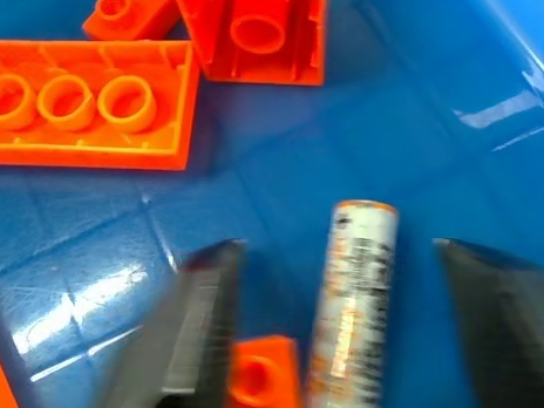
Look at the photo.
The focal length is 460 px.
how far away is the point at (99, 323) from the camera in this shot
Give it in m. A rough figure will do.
0.11 meters
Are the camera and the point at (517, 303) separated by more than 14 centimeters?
no
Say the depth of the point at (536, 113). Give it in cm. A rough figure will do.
12 centimeters
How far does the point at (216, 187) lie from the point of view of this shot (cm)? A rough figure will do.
12 centimeters
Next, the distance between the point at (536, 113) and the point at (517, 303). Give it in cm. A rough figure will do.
7 centimeters
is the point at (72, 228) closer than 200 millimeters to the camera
yes
